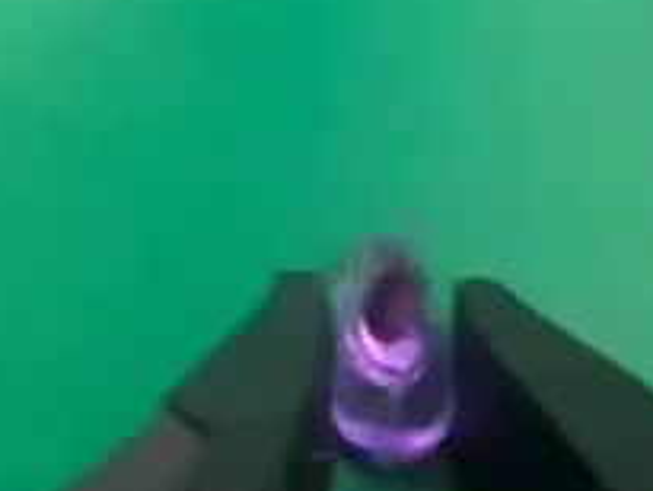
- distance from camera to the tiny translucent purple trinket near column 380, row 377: 107 mm
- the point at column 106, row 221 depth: 123 mm
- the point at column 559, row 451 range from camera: 72 mm
